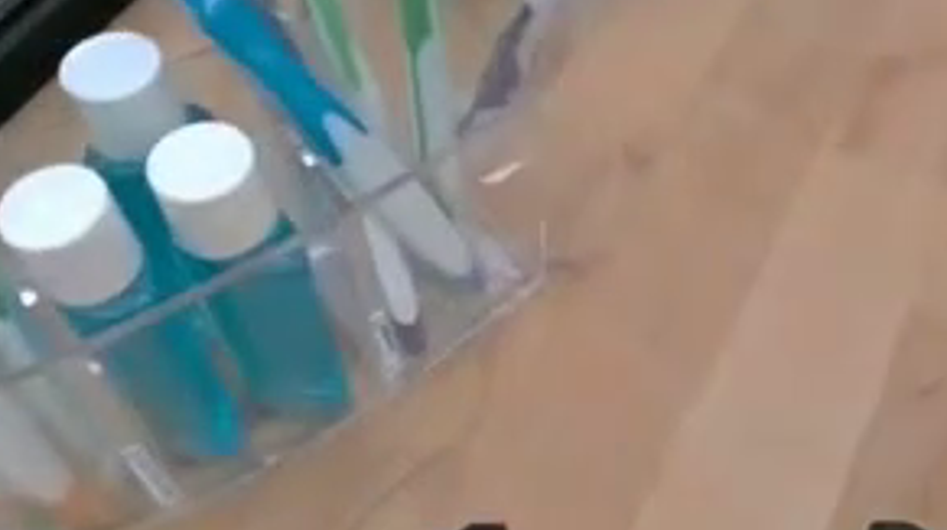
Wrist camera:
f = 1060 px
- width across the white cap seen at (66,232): 2cm
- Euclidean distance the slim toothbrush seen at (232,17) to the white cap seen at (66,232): 6cm
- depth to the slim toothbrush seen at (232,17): 24cm
